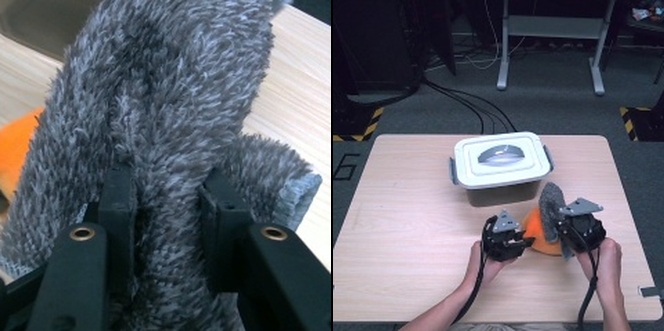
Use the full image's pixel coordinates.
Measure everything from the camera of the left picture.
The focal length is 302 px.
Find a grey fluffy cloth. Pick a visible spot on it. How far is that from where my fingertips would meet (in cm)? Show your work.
Where the fingertips would meet: pixel (158, 189), depth ≈ 11.2 cm
Grey fluffy cloth: pixel (168, 83), depth ≈ 8.8 cm
Ahead = object depth − fingertip depth = 8.8 − 11.2 = -2.4 cm
Right of the fingertips ≈ 0.1 cm
Down from the fingertips ≈ -3.3 cm
Straight-line distance = √(ahead² + right² + down²) = √((-2.4)² + 0.1² + (-3.3)²) = 4.1 cm
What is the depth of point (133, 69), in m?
0.094
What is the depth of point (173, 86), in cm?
8.8
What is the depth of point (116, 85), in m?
0.093
